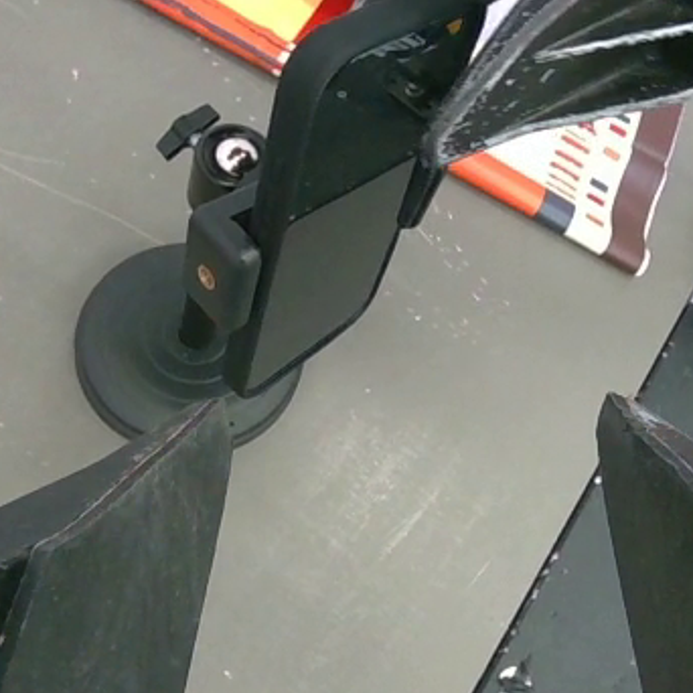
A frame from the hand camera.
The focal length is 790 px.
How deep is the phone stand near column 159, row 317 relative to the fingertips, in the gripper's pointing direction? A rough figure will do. approximately 7 inches
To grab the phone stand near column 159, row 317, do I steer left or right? left
